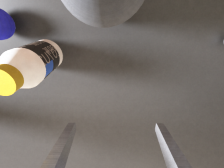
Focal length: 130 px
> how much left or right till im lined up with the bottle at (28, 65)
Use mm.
left 96
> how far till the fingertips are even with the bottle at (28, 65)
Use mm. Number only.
30
